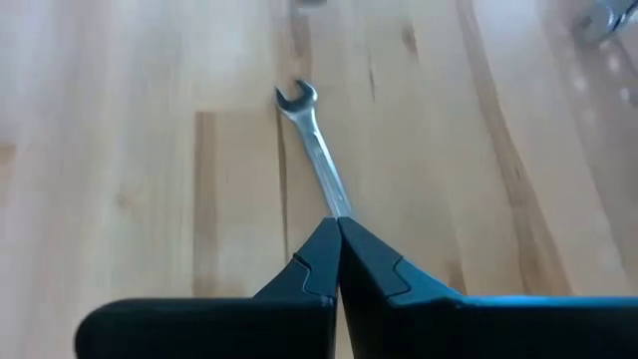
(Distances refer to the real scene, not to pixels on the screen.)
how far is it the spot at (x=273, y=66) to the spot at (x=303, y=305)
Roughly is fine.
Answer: 17 cm
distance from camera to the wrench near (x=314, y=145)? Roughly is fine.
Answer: 17 cm
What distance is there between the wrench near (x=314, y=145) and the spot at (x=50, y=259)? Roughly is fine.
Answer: 14 cm
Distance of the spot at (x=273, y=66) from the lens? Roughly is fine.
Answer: 19 cm
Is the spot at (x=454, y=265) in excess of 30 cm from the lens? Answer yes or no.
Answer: no
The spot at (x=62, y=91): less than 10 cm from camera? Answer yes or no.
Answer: no
